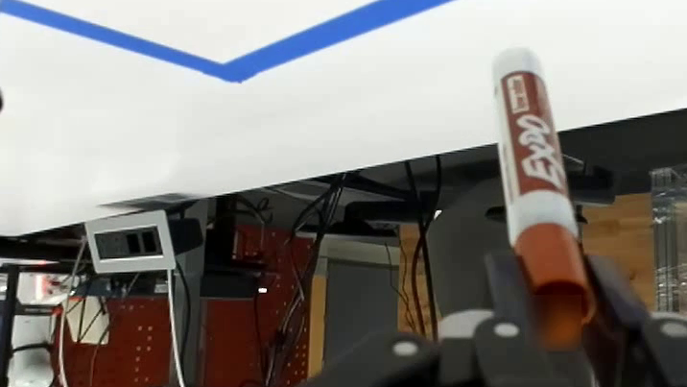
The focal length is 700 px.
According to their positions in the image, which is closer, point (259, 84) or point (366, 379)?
point (366, 379)

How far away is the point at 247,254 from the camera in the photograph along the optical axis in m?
3.430

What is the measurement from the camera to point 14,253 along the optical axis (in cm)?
180.6

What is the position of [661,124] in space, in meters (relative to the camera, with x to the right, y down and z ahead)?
(0.494, -0.108, 1.054)

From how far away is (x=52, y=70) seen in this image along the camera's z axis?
48.0 cm

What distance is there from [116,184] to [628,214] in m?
3.350

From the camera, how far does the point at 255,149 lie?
675 mm

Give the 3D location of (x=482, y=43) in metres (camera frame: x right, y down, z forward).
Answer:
(0.077, -0.083, 0.385)

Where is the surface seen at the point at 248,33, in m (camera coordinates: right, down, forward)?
(-0.051, -0.087, 0.393)

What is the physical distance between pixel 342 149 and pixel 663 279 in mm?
3277

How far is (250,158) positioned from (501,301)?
0.592 meters

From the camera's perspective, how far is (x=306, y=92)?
0.491 metres

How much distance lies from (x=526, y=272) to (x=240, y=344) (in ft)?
14.635

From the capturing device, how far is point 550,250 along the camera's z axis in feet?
0.506

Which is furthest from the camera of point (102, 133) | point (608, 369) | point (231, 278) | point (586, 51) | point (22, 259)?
point (231, 278)

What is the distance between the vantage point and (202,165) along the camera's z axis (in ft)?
2.499

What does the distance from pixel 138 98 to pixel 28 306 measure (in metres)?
2.325

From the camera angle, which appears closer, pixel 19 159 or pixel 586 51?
pixel 586 51

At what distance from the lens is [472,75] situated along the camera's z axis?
1.425 ft

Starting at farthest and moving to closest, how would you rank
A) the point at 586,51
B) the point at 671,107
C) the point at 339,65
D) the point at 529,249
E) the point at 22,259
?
the point at 22,259 > the point at 671,107 > the point at 339,65 > the point at 586,51 > the point at 529,249

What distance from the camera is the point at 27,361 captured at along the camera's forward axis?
2430mm

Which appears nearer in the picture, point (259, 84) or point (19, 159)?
point (259, 84)

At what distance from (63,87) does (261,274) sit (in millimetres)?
2560
